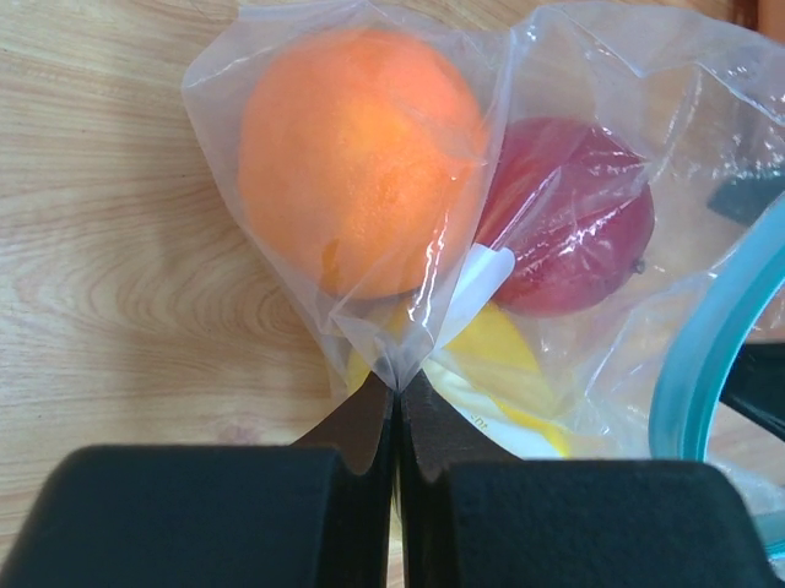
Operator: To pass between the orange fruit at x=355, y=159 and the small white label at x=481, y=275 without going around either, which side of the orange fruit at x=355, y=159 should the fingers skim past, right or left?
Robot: right
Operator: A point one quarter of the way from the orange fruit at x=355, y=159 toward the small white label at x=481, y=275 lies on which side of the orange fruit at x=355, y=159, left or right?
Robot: right
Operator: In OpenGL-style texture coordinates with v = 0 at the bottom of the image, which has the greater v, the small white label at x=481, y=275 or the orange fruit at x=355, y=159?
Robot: the orange fruit
